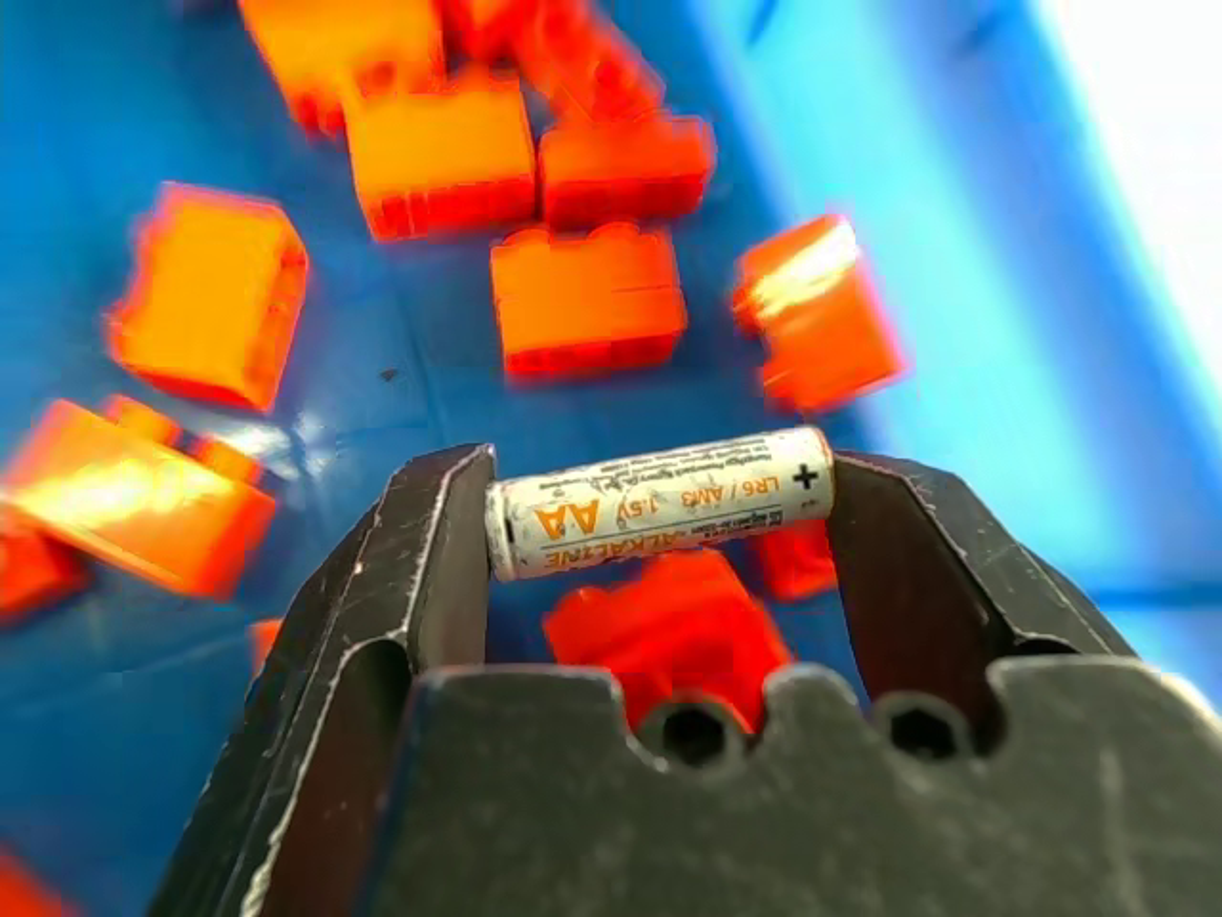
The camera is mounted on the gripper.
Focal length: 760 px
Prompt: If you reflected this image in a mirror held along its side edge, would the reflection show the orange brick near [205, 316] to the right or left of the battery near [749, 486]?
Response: right

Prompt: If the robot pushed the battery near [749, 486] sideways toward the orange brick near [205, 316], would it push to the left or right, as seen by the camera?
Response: left

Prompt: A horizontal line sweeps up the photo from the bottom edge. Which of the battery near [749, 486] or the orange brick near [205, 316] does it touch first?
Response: the battery

